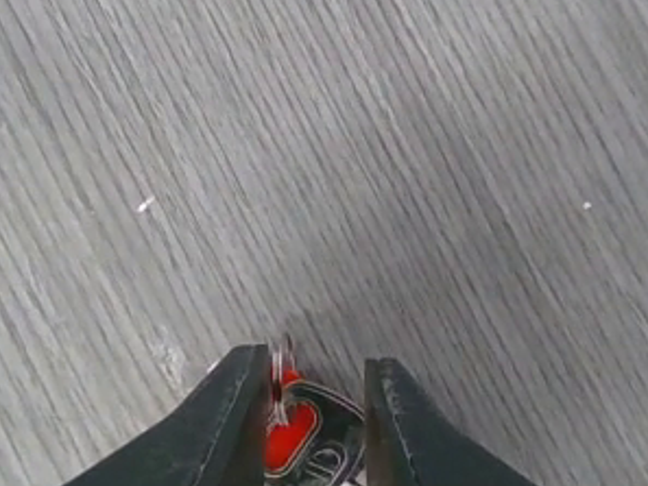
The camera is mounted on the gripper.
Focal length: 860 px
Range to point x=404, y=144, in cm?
16.5 cm from the camera.
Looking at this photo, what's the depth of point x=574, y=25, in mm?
164 mm.
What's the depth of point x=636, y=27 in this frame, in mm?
That's 163 mm.
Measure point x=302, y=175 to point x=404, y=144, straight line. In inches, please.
~0.8 in
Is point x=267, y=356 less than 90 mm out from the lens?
no
